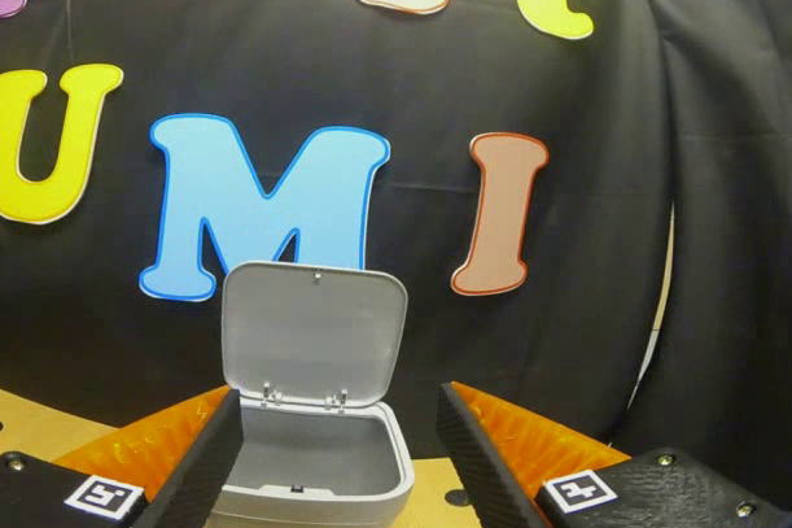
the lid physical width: 7.3in.
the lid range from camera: 16.0in.
